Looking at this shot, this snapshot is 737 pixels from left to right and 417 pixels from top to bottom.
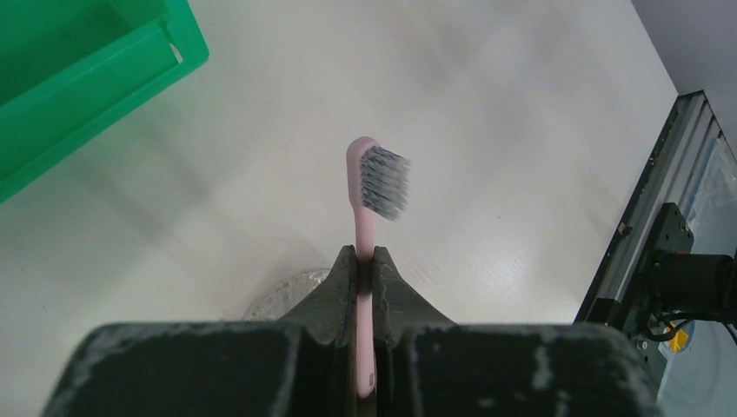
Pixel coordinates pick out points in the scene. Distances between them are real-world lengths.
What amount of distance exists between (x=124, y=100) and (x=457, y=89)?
0.239 meters

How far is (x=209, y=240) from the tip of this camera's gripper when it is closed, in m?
0.108

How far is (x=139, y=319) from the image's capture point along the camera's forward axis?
7.52 inches

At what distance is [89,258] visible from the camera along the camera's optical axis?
18.3cm

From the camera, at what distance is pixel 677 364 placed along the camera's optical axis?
0.436 meters

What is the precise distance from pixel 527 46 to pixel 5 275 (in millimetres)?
415

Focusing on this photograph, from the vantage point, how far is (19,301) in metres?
0.170

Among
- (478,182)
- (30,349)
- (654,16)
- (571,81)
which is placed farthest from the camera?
(654,16)

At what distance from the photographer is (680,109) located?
51.2 cm

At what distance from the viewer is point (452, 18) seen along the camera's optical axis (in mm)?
314

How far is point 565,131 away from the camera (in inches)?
14.88

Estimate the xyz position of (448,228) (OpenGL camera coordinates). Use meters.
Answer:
(0.061, -0.014, -0.294)

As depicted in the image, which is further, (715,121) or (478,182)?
(715,121)

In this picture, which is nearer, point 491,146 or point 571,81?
point 491,146

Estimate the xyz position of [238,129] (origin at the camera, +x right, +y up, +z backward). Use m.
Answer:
(-0.079, 0.048, -0.223)

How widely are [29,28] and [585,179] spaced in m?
0.445

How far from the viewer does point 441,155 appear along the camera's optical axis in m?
0.296

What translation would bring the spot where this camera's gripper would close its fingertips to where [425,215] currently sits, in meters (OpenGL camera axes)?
(0.043, 0.014, -0.135)

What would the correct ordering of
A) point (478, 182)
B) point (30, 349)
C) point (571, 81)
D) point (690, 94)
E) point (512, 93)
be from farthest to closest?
point (690, 94)
point (571, 81)
point (512, 93)
point (478, 182)
point (30, 349)

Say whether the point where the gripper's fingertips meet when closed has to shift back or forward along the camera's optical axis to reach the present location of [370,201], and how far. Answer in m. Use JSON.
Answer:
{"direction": "back", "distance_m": 0.036}

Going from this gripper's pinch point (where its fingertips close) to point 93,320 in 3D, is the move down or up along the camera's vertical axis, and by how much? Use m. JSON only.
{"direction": "down", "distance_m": 0.036}

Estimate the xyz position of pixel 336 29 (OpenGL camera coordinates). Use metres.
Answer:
(-0.024, 0.127, -0.261)

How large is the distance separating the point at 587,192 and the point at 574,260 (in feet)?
0.247

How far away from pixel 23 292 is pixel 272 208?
0.399ft

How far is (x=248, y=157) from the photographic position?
0.737 ft

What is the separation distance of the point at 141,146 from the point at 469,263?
240 mm

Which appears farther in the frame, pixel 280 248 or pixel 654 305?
pixel 654 305
